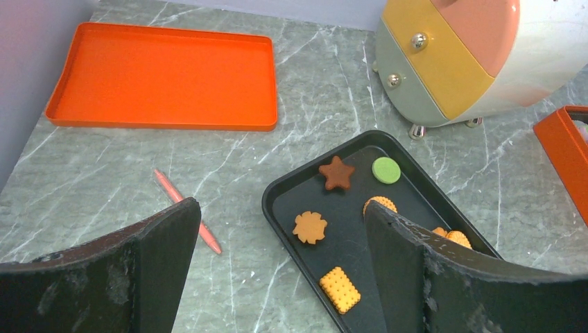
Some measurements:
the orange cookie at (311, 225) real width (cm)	3.7
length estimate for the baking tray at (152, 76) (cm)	32.4
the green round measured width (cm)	4.3
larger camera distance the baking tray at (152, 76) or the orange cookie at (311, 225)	baking tray
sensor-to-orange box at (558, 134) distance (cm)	51.8
